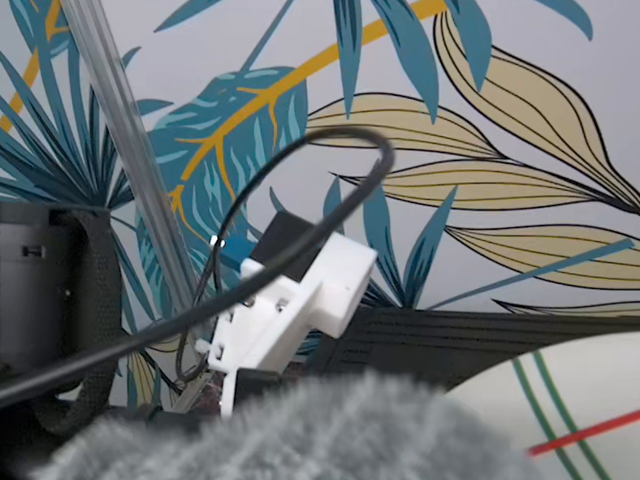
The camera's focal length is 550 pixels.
Am I right that the spot at (409, 302) is closer to the camera than the spot at (613, 182), or not?
A) Yes
B) No
B
What distance is the spot at (532, 198) from the camera at?
A) 0.578 m
B) 0.945 m
A
The spot at (219, 110) and the spot at (409, 302): distance?
A) 0.302 m
B) 0.464 m
A
Can you tell how far the spot at (545, 248) is from the camera?
A) 0.949 m
B) 0.595 m
C) 1.513 m
D) 0.373 m
B
Work out how far the spot at (545, 248) is from the spot at (248, 47).
A) 0.245 m
B) 0.499 m
C) 0.713 m
D) 0.350 m
D
Guess how far the spot at (219, 110) is from the lens.
A) 0.645 m
B) 1.390 m
C) 2.995 m
D) 6.452 m
A
